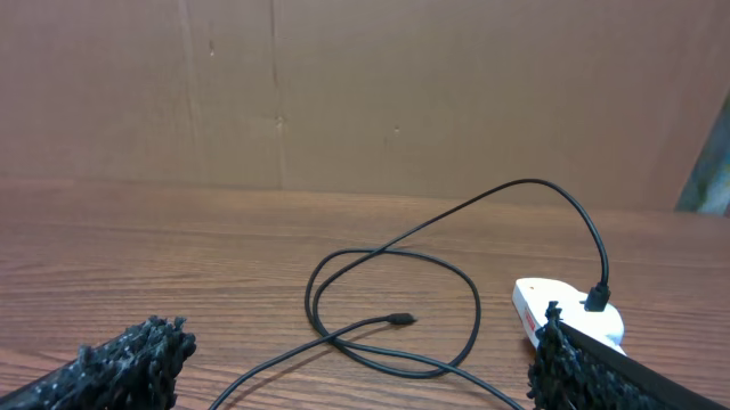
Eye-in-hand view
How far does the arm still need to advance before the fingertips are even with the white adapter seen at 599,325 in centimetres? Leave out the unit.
15.0
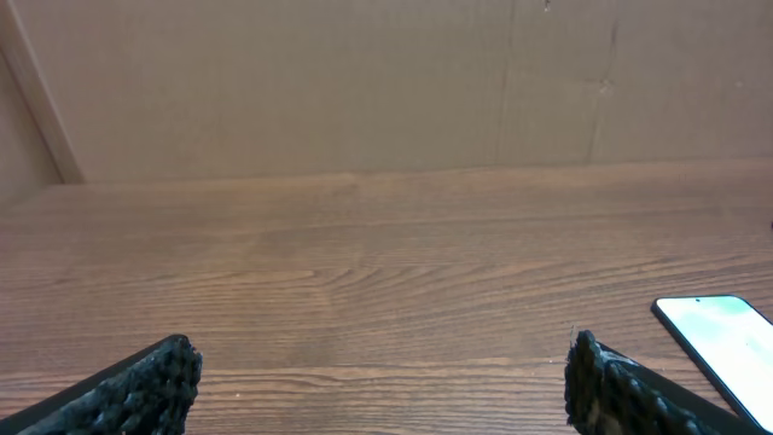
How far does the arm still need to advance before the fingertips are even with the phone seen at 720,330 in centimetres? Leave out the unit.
16.7
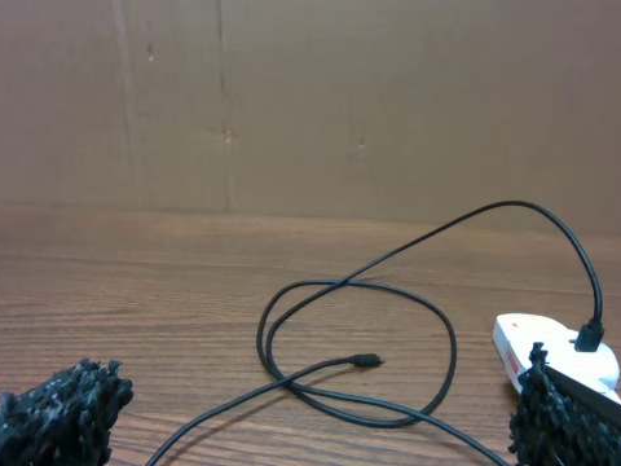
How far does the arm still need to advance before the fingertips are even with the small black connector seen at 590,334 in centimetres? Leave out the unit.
16.3
